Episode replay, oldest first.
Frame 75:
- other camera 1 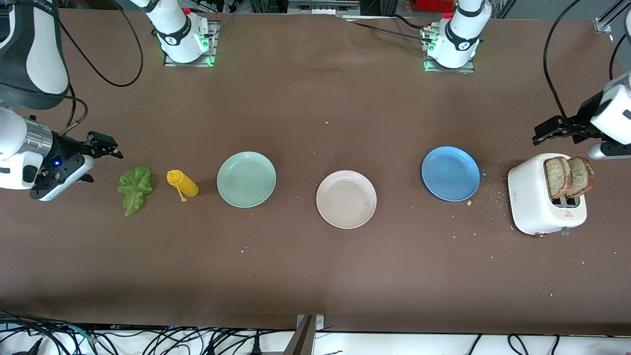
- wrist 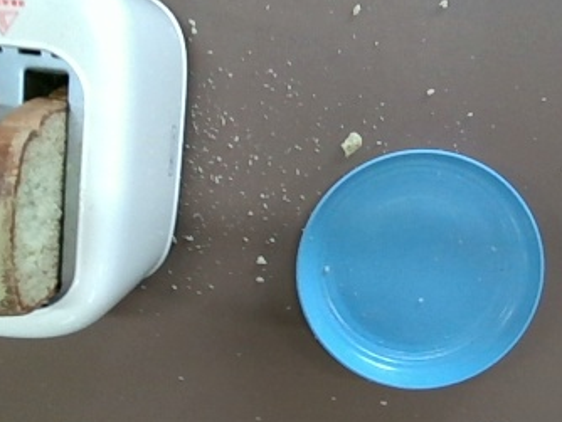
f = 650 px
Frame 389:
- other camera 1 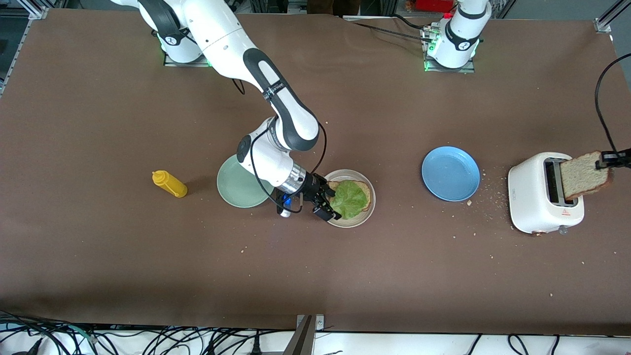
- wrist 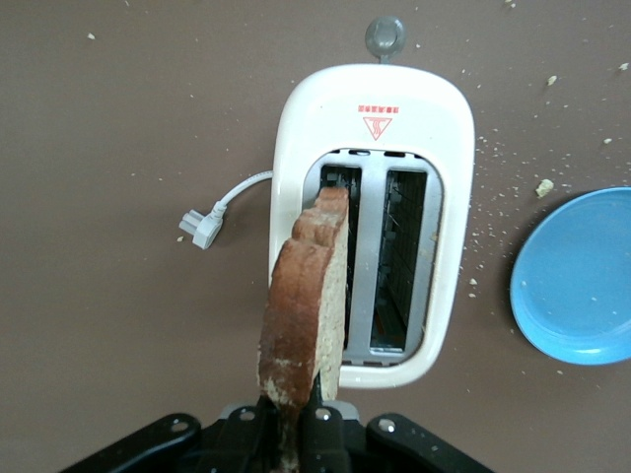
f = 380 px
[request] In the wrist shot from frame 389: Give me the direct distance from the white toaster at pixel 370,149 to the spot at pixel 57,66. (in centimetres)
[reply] About 34 centimeters.
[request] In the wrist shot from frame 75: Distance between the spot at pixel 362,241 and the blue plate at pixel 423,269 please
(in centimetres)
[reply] About 6 centimeters.
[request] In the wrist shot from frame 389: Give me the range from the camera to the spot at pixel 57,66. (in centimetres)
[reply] About 37 centimeters.
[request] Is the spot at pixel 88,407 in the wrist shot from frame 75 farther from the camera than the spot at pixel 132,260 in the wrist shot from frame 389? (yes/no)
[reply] Yes.
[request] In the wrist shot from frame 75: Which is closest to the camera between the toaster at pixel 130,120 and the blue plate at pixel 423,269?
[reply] The toaster.
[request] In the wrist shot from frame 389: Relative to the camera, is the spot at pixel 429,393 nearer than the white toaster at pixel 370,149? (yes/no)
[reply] No.
